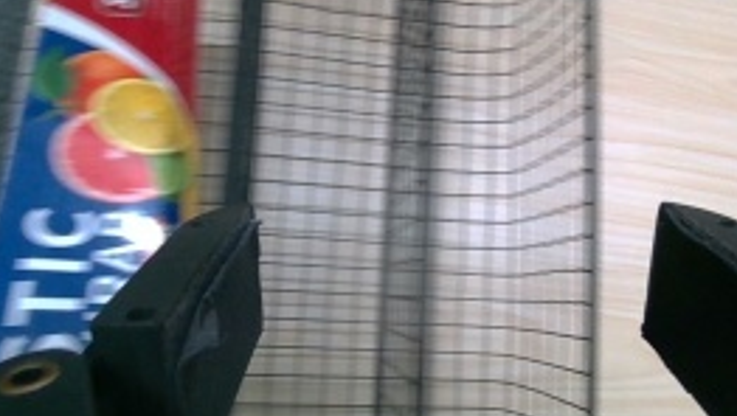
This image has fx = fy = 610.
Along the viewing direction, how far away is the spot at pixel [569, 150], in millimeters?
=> 355mm
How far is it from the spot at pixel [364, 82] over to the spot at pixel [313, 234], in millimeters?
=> 89mm
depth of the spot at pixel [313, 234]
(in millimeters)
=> 324mm
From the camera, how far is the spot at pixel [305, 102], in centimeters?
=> 33.3cm
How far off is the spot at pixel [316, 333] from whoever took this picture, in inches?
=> 12.6in
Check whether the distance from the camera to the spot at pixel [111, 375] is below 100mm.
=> yep
